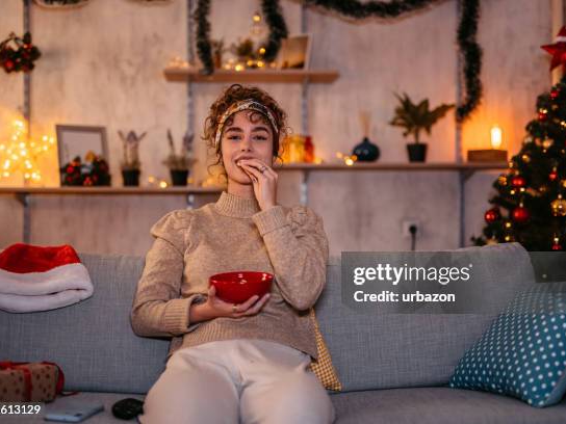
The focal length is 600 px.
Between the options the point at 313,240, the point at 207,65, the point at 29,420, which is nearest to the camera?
the point at 29,420

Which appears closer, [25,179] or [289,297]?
[289,297]

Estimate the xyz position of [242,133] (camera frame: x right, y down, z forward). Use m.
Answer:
(-0.12, -0.24, 1.85)

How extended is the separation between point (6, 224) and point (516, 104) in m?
3.83

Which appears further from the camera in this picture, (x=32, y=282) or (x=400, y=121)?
(x=400, y=121)

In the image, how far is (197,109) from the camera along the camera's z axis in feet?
14.1

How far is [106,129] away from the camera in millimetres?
4283

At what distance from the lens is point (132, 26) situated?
4303 mm

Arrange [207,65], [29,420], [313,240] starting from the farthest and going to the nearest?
[207,65], [313,240], [29,420]

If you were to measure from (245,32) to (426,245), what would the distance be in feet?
6.68

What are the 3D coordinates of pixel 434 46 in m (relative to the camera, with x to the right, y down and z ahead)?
(1.11, -1.22, 4.39)

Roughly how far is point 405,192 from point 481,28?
4.39 ft

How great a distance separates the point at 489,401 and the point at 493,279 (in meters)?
0.46

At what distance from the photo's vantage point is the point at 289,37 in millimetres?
4129

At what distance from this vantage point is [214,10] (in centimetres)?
430

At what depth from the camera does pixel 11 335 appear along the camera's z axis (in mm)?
1801

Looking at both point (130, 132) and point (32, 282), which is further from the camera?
point (130, 132)

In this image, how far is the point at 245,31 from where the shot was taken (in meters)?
4.29

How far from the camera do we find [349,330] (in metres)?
1.87

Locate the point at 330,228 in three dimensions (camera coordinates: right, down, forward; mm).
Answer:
(348, 119, 4386)

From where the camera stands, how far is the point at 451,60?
4.39 m

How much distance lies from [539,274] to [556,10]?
213 cm

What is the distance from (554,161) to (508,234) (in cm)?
48
